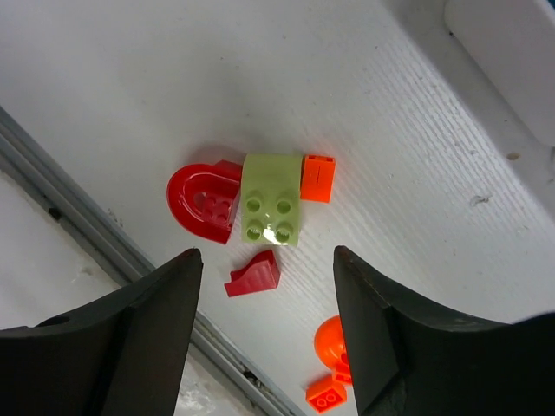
Which is farther from the spot the photo was taken from, point (115, 404) or point (204, 106)?
=> Point (204, 106).
Which is farther from the spot the photo was taken from, point (250, 384) or point (252, 222)?
=> Point (250, 384).
Which is farther from the spot the photo was taken from, point (489, 16) or point (423, 300)?
=> Point (489, 16).
What distance separates point (373, 82) from the camera?
=> 17.5 cm.
Point (373, 82) from point (250, 384), distance?
=> 22.0 cm.
Please estimate how far point (423, 300) lies from point (252, 222).
=> 11.4 cm.
